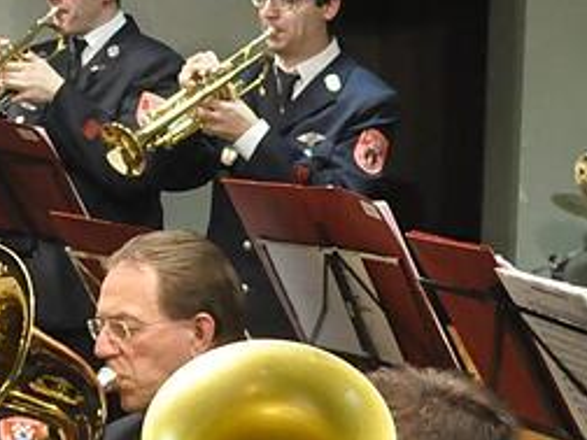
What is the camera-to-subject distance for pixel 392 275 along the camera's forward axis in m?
3.68

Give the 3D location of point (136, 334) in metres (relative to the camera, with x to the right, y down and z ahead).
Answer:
(-0.27, 0.19, 3.34)

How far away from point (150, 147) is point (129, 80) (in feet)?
1.60

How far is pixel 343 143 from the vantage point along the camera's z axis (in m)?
5.12

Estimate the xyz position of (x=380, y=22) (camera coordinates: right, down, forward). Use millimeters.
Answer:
(360, -817, 8002)

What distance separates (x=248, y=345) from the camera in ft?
7.07

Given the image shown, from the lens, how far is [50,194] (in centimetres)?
490

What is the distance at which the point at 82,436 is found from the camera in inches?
114

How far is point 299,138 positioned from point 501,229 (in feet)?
9.27

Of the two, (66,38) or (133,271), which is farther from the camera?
(66,38)

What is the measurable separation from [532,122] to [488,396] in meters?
5.18

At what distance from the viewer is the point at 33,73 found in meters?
5.43

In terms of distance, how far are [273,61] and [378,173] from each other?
46 centimetres

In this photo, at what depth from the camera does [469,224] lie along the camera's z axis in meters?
8.03

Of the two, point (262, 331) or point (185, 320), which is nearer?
point (185, 320)

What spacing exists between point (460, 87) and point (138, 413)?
4881 mm

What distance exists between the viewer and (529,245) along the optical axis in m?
7.79

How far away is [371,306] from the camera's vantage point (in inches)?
151

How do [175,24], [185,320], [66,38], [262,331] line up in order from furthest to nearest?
1. [175,24]
2. [66,38]
3. [262,331]
4. [185,320]

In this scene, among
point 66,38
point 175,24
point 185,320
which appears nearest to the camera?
point 185,320

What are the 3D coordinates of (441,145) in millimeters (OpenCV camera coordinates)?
(616, -311, 8081)

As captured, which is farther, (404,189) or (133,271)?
(404,189)

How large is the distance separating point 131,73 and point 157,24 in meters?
1.41
